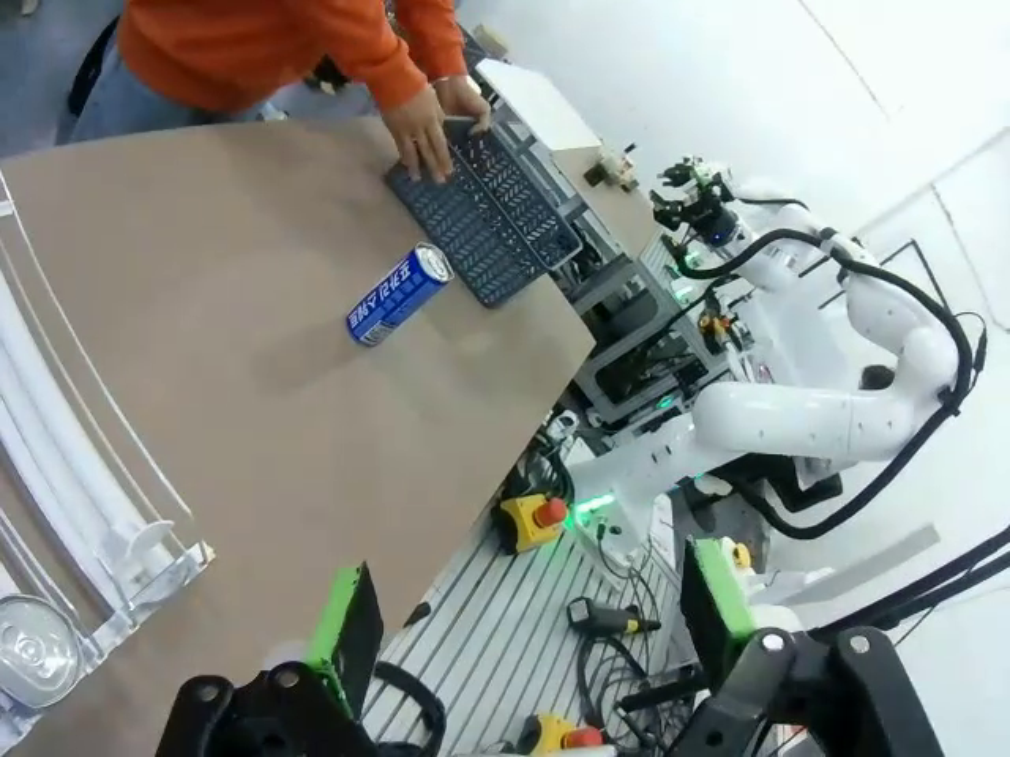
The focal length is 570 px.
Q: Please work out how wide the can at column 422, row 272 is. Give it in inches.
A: Approximately 2.0 inches.
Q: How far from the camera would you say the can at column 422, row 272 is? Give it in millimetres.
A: Depth: 571 millimetres.
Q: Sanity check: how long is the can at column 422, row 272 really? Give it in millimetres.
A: It comes to about 139 millimetres.
